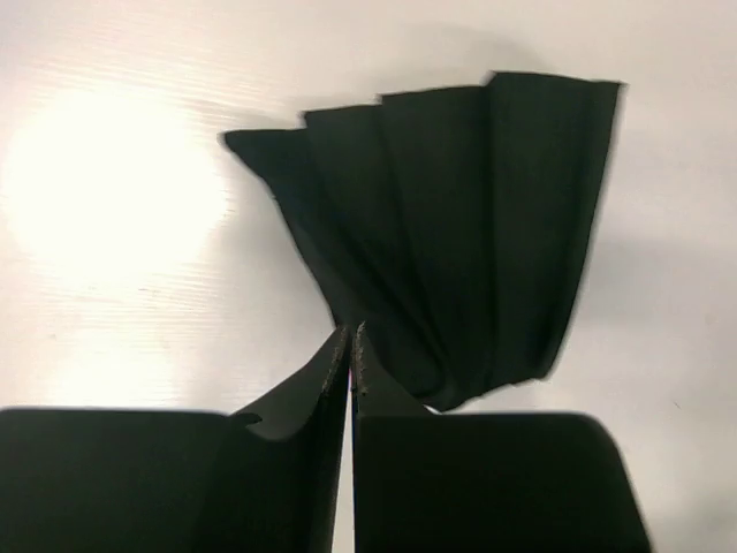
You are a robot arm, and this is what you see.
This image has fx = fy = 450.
pixel 308,426-pixel 644,180 closer to camera = pixel 308,426
straight-line distance pixel 427,271 to pixel 471,221 (cm) = 5.2
pixel 471,221 depth from viewpoint (cm) = 35.1
pixel 730,422 distance from lens (cm) = 50.1
pixel 147,392 distance from lens (cm) = 33.1
distance pixel 644,180 to pixel 147,392 (cm) = 45.1
pixel 427,271 depth value (cm) = 34.7
dist pixel 730,422 to pixel 35,468 (cm) = 65.2
